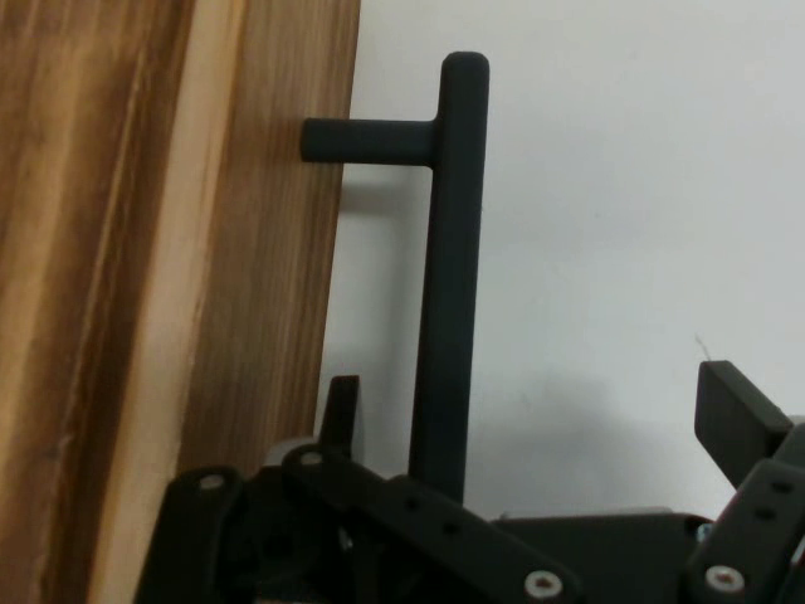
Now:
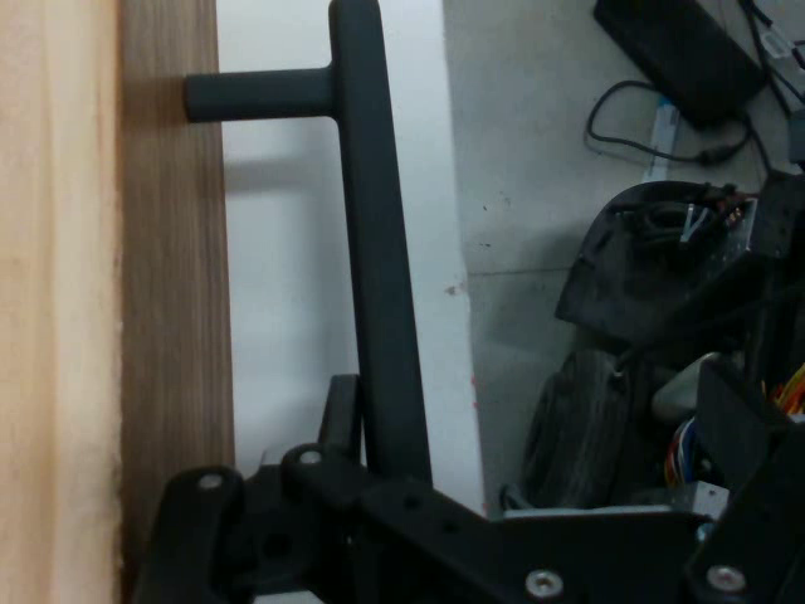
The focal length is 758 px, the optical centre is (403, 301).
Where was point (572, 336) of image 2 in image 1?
out of view
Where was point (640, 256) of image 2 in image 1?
out of view
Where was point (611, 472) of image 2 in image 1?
out of view
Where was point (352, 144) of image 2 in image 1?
moved
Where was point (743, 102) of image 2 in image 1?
out of view
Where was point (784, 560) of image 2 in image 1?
on the gripper
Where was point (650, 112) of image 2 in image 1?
out of view
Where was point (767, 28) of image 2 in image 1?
out of view
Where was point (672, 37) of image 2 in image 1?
out of view
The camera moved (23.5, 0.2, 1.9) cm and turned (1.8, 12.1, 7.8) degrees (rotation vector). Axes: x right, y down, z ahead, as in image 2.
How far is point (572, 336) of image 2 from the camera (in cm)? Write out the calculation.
In image 1: out of view, so can't triangulate
Depth ≈ 83.1 cm
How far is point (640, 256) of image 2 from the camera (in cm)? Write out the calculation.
In image 1: out of view, so can't triangulate
Depth ≈ 71.2 cm
